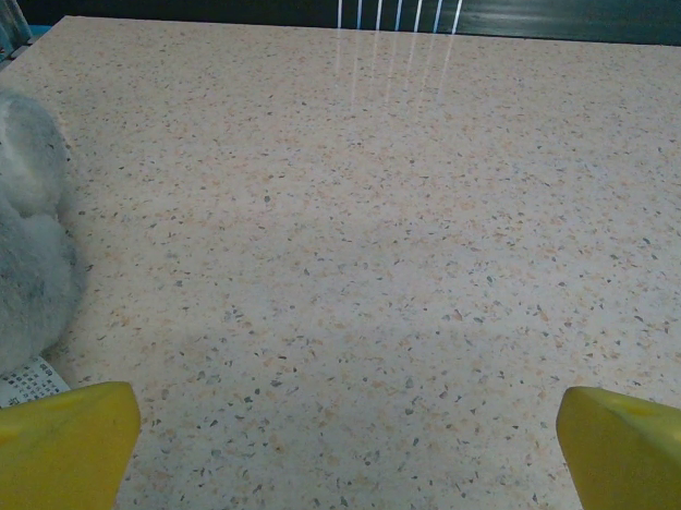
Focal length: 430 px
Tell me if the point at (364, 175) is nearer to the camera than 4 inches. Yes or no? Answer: no
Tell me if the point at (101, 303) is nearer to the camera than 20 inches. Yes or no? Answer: yes
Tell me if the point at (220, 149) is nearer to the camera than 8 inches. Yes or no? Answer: no
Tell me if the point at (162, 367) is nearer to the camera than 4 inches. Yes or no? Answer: no
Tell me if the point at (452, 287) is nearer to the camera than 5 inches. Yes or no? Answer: no
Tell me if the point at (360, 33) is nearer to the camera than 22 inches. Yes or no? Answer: yes
